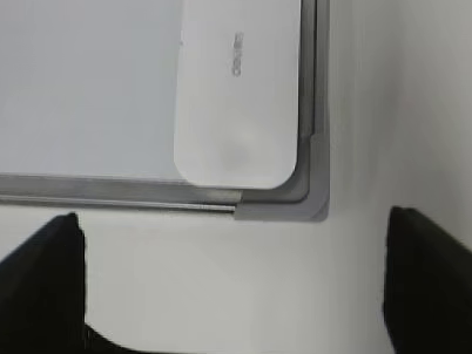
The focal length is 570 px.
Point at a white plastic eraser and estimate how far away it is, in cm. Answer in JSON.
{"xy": [238, 61], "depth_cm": 29.9}
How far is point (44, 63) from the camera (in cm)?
34.2
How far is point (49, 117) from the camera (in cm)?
33.3
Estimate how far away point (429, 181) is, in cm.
30.5
